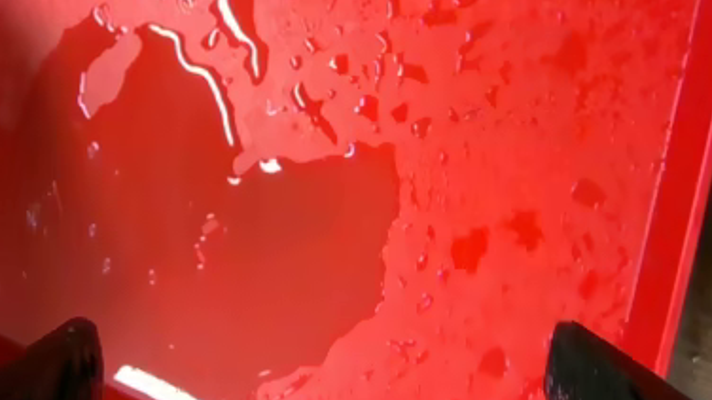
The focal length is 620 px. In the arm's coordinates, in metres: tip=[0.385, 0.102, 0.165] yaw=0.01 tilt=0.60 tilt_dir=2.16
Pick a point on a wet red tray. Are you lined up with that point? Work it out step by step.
Wet red tray: at (483, 69)
Where the gripper would land if it went straight down: (469, 233)
Gap right in the image ≈ 0.007 m
Gap up in the image ≈ 0.068 m
Image right, in the arm's axes = (cos(yaw), sin(yaw)) = (cos(0.01), sin(0.01)) = (1.000, 0.010)
Image up, in the arm's axes = (-sin(yaw), cos(yaw)) = (-0.010, 1.000)
Move = gap right · image right + gap up · image up = 0.007 · (1.000, 0.010) + 0.068 · (-0.010, 1.000) = (0.006, 0.068) m
New position = tip + move = (0.385, 0.102) + (0.006, 0.068) = (0.391, 0.170) m
Distance to move = √(0.006² + 0.068²) = 0.068 m
Lined up (within 0.02 m)? 0.068 ≥ 0.02, so no
